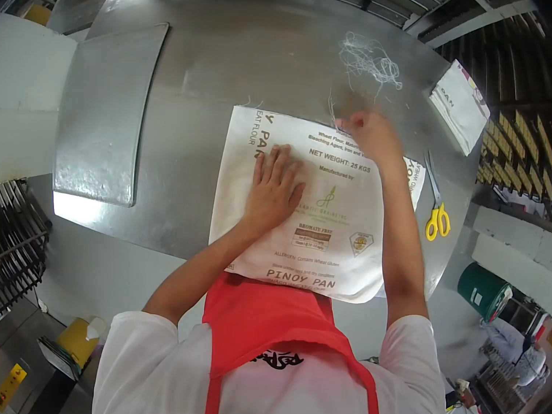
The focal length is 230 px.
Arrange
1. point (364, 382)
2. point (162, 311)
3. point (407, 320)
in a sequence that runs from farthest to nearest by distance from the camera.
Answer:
point (162, 311) → point (407, 320) → point (364, 382)

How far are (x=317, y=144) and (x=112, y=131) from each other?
463 mm

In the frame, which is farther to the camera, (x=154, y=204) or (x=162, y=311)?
(x=154, y=204)

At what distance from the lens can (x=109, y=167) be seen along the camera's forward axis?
42.0cm

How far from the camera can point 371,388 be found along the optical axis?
171mm

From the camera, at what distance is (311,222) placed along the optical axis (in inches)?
18.44

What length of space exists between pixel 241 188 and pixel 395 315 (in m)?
0.37

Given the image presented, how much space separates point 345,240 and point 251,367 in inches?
13.94

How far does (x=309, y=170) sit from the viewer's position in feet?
1.45

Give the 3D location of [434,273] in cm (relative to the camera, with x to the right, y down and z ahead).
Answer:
(50.0, 19.5, 54.9)

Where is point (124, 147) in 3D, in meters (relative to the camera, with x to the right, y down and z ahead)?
(-0.338, -0.142, 0.408)

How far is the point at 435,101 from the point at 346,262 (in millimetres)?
475

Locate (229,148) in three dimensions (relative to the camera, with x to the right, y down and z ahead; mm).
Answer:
(-89, -115, 422)

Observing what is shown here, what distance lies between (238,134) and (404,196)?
0.32 meters

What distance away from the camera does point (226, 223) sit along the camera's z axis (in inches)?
17.96

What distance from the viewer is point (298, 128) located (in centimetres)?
42.5

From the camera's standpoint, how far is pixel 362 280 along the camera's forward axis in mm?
512

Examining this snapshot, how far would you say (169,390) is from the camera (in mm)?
145

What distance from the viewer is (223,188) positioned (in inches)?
17.29

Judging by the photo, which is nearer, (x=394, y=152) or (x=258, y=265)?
(x=394, y=152)

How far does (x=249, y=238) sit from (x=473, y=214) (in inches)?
81.89

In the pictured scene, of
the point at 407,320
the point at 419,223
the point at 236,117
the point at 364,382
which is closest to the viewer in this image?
the point at 364,382
